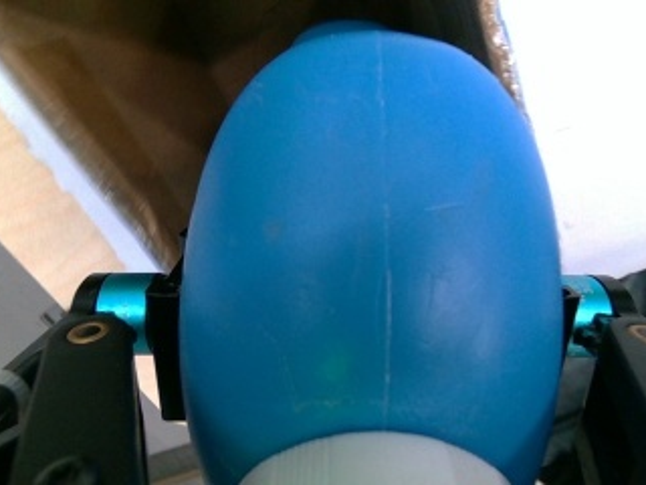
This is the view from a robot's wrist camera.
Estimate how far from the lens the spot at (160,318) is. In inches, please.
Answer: Approx. 3 in.
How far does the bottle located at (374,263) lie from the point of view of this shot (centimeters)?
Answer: Approx. 6 cm.
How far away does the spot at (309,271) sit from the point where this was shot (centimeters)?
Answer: Approx. 6 cm.
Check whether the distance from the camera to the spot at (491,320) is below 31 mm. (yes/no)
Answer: No.
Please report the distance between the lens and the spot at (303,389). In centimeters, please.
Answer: Approx. 6 cm.
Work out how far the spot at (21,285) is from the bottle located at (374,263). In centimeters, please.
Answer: Approx. 141 cm.
